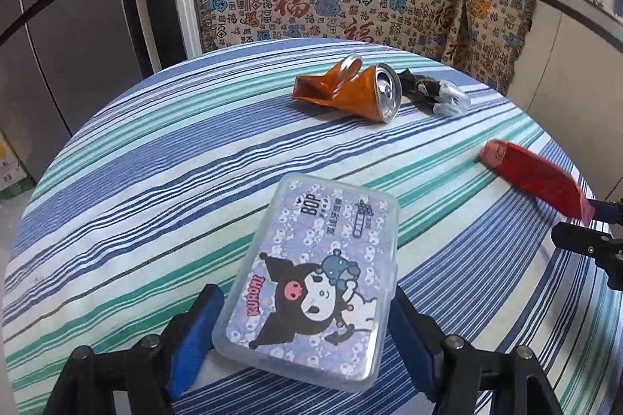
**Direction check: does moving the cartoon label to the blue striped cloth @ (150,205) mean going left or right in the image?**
Left.

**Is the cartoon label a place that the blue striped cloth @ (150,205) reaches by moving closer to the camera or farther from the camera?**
Closer.

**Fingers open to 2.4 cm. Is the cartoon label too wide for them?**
Yes.

